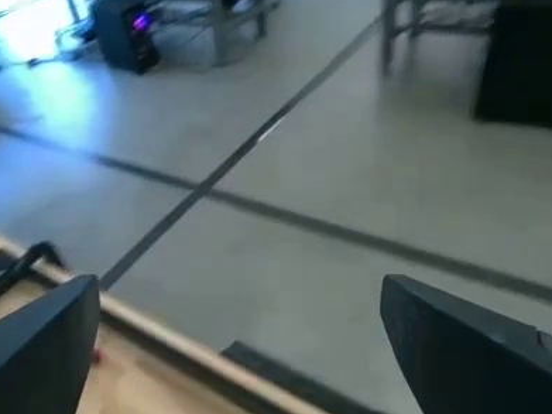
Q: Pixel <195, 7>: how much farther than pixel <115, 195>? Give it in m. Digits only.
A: 1.26
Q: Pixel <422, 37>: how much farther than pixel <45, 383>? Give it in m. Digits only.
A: 3.35
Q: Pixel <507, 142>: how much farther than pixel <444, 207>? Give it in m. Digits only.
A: 0.32
